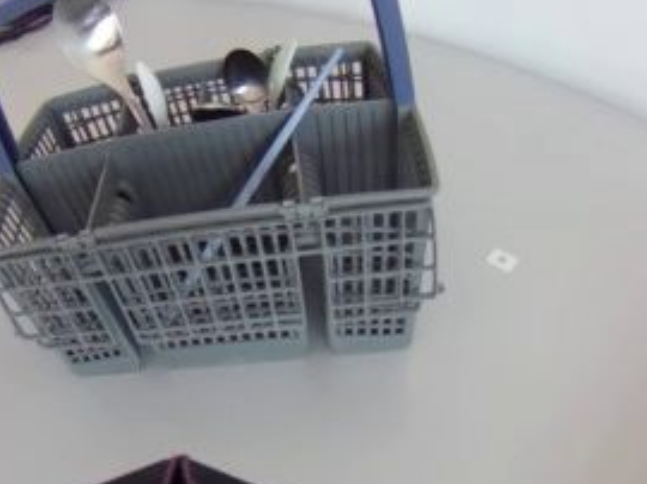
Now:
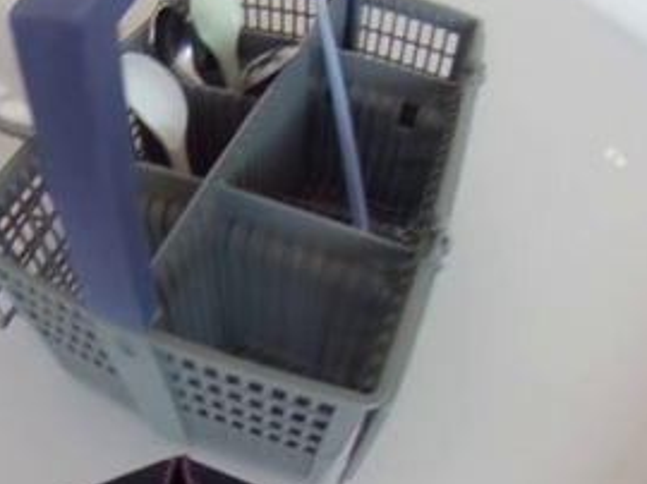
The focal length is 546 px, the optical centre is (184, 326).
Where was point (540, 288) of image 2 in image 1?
out of view
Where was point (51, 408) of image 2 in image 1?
out of view
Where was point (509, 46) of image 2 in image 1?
hidden
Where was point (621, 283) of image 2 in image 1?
[506, 444]
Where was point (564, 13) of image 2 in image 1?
[439, 70]
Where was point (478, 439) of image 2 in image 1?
out of view
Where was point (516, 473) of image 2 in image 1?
out of view
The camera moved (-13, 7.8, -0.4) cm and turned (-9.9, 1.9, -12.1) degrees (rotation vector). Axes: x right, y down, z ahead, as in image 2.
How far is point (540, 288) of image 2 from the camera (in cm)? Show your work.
In image 1: out of view, so can't triangulate
Estimated depth ≈ 26.9 cm
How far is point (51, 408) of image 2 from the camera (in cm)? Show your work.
In image 1: out of view, so can't triangulate
Estimated depth ≈ 27.0 cm
